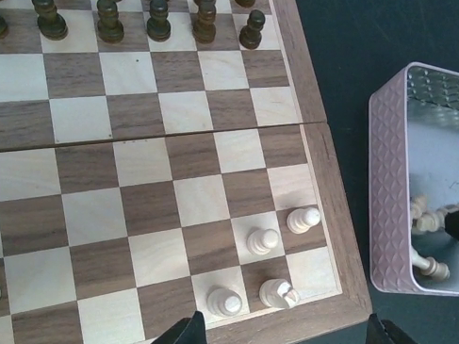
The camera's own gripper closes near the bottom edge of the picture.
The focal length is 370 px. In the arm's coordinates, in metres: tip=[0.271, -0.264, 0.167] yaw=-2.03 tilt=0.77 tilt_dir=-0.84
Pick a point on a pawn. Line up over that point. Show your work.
Pawn: at (251, 36)
Going straight down, the gripper lands at: (212, 320)
Offset right in the picture ≈ 0.013 m
Offset up in the picture ≈ 0.188 m
Picture right, in the arm's axes = (cos(yaw), sin(yaw)) = (cos(-2.03), sin(-2.03)) = (-0.443, -0.896)
Picture up, in the arm's axes = (-sin(yaw), cos(yaw)) = (0.896, -0.443)
Move = offset right × picture right + offset up × picture up = 0.013 × (-0.443, -0.896) + 0.188 × (0.896, -0.443) = (0.163, -0.095) m
Target = tip + move = (0.271, -0.264) + (0.163, -0.095) = (0.434, -0.359) m
Distance to move = √(0.163² + (-0.095)²) = 0.189 m
Lined up already (within 0.02 m)? 0.189 ≥ 0.02, so no
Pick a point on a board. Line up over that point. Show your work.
Board: at (79, 88)
Going straight down, the gripper lands at: (212, 320)
Offset right in the picture ≈ -0.087 m
Offset up in the picture ≈ 0.133 m
Picture right, in the arm's axes = (cos(yaw), sin(yaw)) = (cos(-2.03), sin(-2.03)) = (-0.443, -0.896)
Picture up, in the arm's axes = (-sin(yaw), cos(yaw)) = (0.896, -0.443)
Move = offset right × picture right + offset up × picture up = -0.087 × (-0.443, -0.896) + 0.133 × (0.896, -0.443) = (0.158, 0.019) m
Target = tip + move = (0.271, -0.264) + (0.158, 0.019) = (0.429, -0.245) m
Distance to move = √(0.158² + 0.019²) = 0.159 m
Lined up already (within 0.02 m)? 0.159 ≥ 0.02, so no
